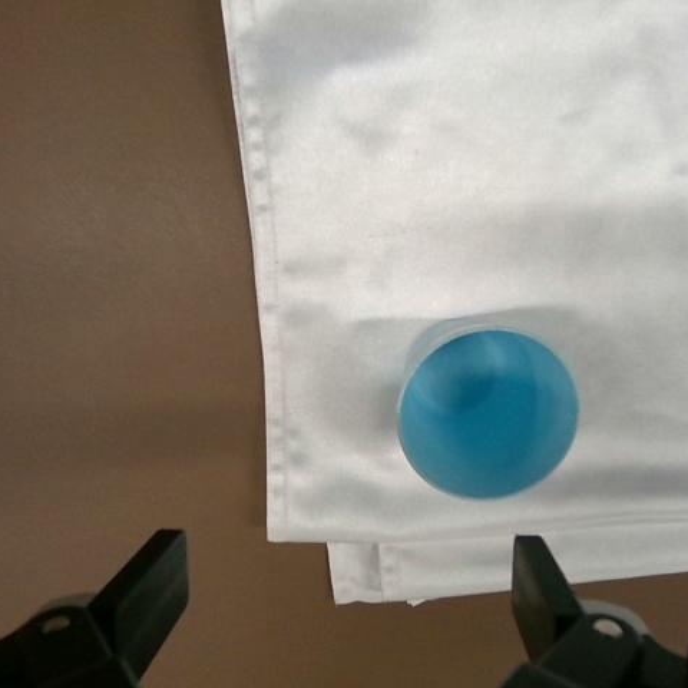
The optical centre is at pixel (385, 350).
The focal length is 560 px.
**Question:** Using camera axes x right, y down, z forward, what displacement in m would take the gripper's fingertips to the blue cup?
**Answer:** (0.067, -0.033, 0.146)

